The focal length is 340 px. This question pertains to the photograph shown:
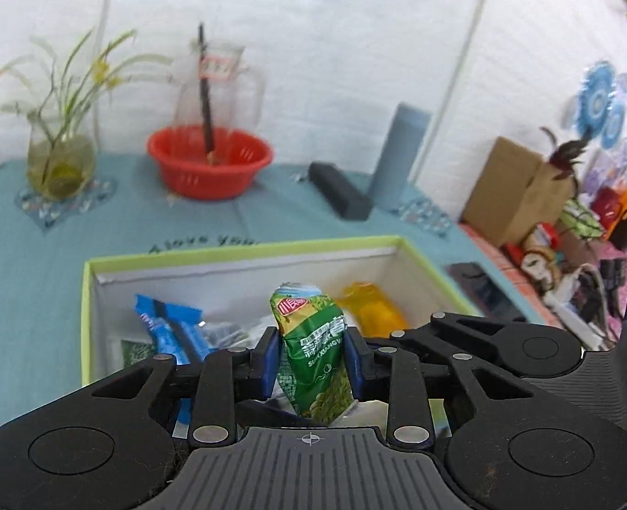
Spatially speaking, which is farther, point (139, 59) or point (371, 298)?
point (139, 59)

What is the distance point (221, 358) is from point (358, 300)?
0.226 metres

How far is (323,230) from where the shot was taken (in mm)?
471

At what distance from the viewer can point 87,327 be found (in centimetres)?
15.7

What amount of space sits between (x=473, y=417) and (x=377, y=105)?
0.638m

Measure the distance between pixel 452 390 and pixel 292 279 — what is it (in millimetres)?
213

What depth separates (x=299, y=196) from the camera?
1.760ft

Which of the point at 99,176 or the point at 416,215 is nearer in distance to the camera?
the point at 99,176

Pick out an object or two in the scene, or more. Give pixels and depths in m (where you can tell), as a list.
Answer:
- brown cardboard box (518, 187): 0.706 m
- clear glass pitcher (221, 83)
- white brick-patterned wall (331, 37): 0.496 m
- teal cloth (11, 289)
- red plastic colander basket (209, 183): 0.426 m

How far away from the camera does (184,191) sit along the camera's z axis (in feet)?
1.431

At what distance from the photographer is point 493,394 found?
0.081 m

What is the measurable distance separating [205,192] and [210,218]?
0.136 feet

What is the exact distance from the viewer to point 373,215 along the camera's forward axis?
554mm

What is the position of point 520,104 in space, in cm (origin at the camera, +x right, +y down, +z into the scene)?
(53.2, -38.7, 69.9)

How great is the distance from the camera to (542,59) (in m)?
0.623

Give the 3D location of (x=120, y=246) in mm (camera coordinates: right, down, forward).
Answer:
(-216, -9, 340)

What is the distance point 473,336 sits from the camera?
0.488ft

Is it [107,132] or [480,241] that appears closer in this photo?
[107,132]
